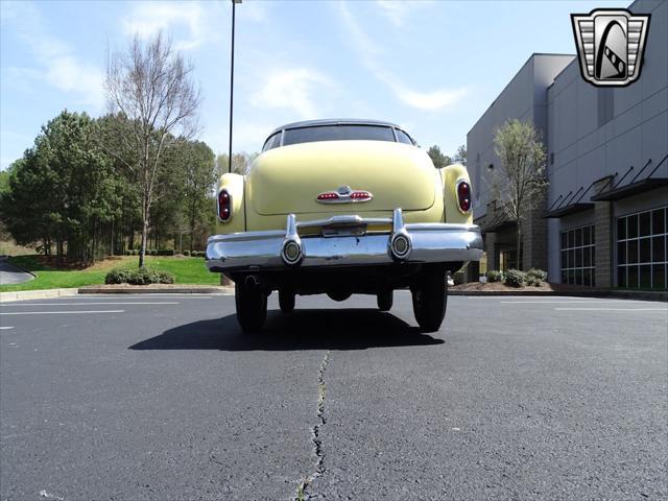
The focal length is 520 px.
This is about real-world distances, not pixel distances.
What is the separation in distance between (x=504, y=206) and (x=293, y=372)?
25676 mm

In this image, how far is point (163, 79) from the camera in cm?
2081

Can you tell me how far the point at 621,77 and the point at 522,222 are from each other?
961 inches

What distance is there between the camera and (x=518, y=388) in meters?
3.41

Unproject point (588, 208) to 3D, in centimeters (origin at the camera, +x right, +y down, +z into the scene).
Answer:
(1255, -209, 2591)

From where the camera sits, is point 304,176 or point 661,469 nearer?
point 661,469

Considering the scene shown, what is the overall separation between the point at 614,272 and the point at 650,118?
675 centimetres

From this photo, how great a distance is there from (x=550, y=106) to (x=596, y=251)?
1094 cm

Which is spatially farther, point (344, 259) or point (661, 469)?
point (344, 259)

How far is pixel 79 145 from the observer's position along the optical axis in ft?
143

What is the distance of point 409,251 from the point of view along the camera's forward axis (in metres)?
4.37

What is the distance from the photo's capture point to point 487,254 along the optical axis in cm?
4291

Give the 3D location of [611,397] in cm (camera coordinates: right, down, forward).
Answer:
(172, 91, 326)

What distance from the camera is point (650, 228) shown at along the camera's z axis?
67.0 ft

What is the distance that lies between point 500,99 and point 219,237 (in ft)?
125

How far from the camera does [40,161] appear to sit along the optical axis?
1715 inches

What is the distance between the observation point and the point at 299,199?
464cm

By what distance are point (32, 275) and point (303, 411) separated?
39819mm

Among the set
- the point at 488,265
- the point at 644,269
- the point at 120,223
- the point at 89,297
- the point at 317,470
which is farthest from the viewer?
the point at 120,223

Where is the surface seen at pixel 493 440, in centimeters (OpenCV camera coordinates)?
(76, 90, 249)

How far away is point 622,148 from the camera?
22.6 metres

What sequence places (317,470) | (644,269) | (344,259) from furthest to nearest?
(644,269) > (344,259) > (317,470)

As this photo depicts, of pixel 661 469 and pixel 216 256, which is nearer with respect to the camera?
pixel 661 469
